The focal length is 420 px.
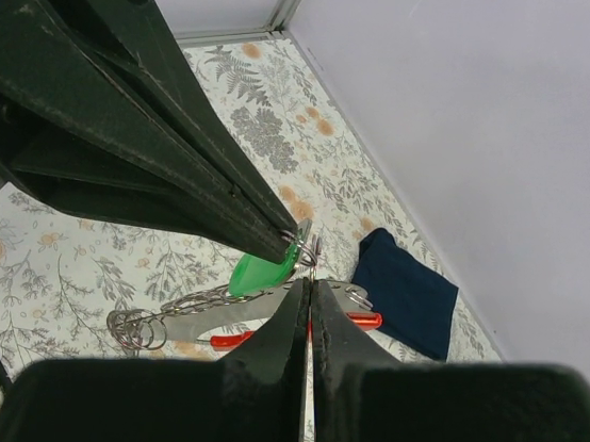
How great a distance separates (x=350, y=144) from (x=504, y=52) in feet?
1.08

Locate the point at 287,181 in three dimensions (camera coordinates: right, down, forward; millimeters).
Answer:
(-13, -70, 750)

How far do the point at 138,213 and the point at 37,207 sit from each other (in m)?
0.49

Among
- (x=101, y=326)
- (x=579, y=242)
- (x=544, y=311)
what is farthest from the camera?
(x=544, y=311)

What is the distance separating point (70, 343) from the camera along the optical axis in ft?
1.61

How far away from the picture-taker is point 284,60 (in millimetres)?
892

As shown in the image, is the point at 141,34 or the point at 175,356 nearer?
the point at 141,34

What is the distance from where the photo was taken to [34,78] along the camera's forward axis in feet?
0.28

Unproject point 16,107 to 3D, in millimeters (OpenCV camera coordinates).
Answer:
(-70, -29, 108)

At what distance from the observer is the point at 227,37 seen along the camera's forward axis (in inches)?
33.58

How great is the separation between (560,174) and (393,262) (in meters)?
0.30

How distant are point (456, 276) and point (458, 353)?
0.532 feet

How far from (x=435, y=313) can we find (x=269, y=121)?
0.47m

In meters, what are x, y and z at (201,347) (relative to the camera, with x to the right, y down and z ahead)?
(-0.124, 0.170, 0.558)

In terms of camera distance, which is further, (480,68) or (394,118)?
(394,118)

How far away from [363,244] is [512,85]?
0.36 meters

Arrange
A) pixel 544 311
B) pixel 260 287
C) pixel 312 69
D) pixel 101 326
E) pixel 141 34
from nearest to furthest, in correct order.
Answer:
pixel 141 34
pixel 260 287
pixel 101 326
pixel 544 311
pixel 312 69

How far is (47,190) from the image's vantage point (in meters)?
0.13

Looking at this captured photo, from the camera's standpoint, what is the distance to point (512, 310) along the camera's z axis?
0.79m

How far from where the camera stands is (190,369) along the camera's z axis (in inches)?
1.34

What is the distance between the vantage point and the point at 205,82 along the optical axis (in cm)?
76.2

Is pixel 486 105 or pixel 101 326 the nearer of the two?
pixel 101 326

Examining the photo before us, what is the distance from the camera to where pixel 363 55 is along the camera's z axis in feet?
2.75
